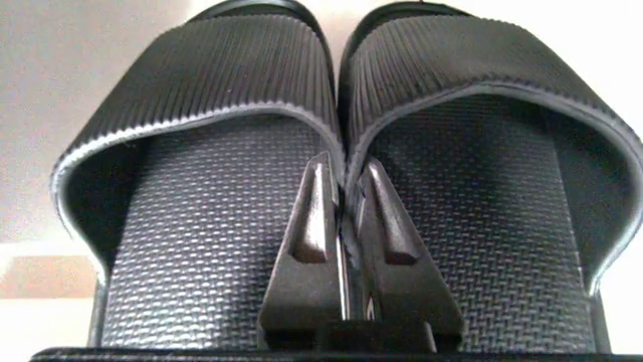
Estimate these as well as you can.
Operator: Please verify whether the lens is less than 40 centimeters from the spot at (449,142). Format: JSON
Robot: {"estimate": true}
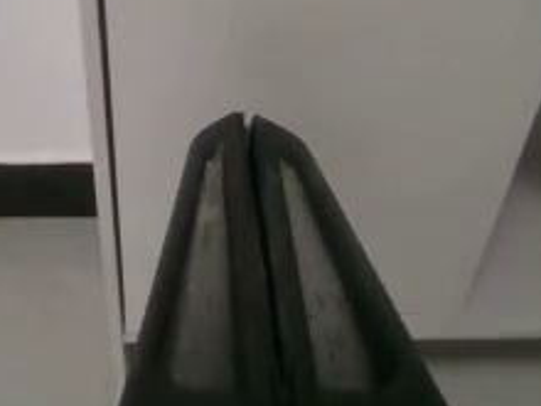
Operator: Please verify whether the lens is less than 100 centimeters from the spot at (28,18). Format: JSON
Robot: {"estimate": true}
